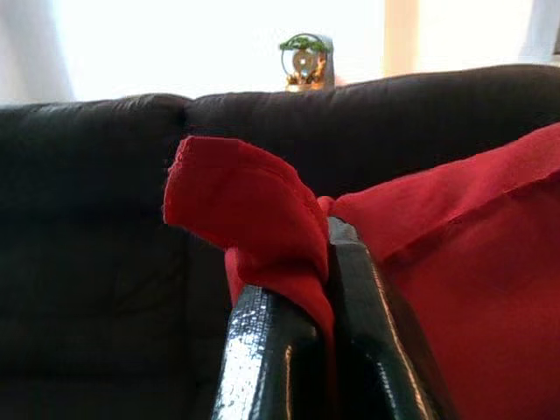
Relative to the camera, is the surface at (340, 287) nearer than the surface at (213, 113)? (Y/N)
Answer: Y
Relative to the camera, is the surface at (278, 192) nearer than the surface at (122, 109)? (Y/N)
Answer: Y
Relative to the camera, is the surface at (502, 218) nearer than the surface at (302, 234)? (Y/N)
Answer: N
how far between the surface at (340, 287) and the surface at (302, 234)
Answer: 1.2 centimetres
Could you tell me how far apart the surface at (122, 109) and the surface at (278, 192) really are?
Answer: 58.6 centimetres
